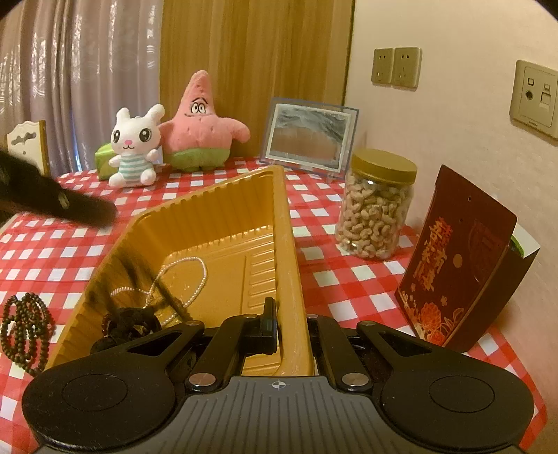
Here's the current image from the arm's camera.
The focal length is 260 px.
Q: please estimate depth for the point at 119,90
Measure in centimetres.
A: Estimated at 110.2 centimetres.
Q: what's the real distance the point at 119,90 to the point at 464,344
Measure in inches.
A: Approximately 67.9 inches.
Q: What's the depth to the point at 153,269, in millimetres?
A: Depth: 280 millimetres.
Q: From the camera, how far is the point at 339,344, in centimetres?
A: Approximately 7.3 centimetres.
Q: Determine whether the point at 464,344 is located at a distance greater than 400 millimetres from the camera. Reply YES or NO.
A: NO.
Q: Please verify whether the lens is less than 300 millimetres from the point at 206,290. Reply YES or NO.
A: YES.
